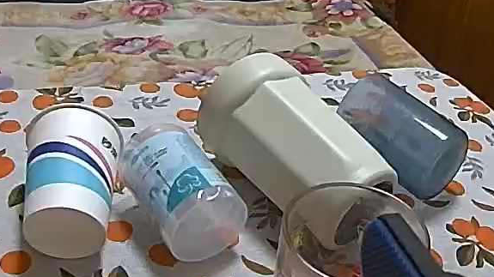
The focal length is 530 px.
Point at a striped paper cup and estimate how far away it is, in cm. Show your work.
Location: (67, 183)
Edge pixels: (24, 179), (116, 183)
Size in the image = √((116 - 24)² + (183 - 179)²) = 92 px
Actual size ≈ 5.8 cm
Distance from the camera = focal length × actual size / size in the image = 530 × 5.8 / 92 = 33.4 cm
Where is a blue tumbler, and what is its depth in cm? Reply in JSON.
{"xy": [406, 135], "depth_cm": 37.1}
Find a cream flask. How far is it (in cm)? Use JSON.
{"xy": [295, 140], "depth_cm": 33.0}
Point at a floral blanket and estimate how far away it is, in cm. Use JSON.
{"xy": [131, 37], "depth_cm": 130.6}
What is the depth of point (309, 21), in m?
1.45
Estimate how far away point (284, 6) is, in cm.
154.8
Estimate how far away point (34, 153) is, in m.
0.33
